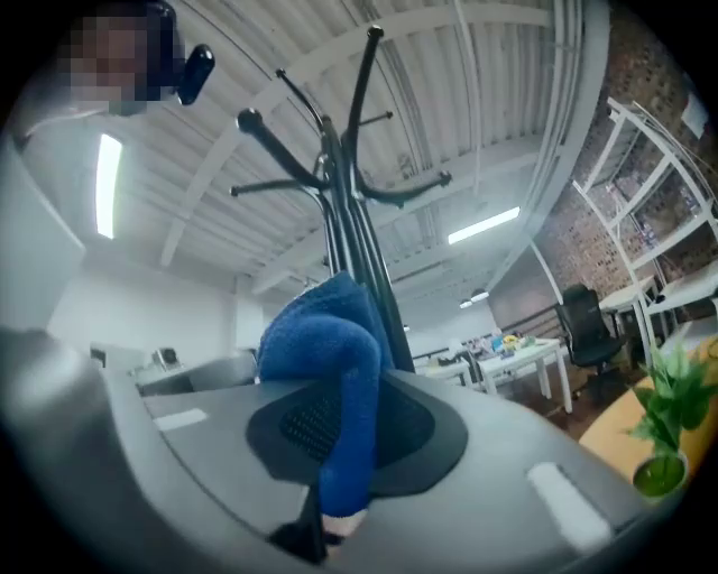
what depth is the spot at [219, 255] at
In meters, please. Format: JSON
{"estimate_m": 2.305}
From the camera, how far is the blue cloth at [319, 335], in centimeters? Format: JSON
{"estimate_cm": 8.2}
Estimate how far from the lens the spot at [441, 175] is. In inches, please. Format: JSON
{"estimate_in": 7.3}
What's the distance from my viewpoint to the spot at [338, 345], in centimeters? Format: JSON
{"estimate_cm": 8.2}
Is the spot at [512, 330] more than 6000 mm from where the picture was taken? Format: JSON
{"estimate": false}
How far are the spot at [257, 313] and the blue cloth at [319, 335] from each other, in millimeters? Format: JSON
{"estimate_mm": 3568}
